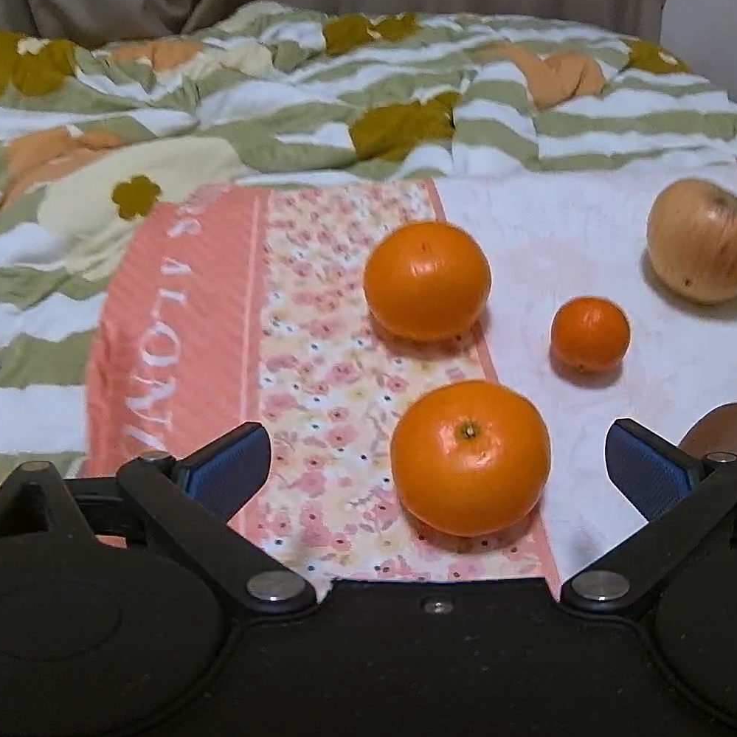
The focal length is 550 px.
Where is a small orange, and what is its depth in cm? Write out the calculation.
Location: (588, 333)
Edge pixels: (590, 296), (590, 372)
Size in the image = 372 - 296 = 76 px
Actual size ≈ 3.4 cm
Distance from the camera = focal length · actual size / size in the image = 550 · 3.4 / 76 = 24.6 cm
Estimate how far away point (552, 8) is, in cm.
139.9
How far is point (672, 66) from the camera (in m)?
1.07
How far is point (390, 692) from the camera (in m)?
0.04
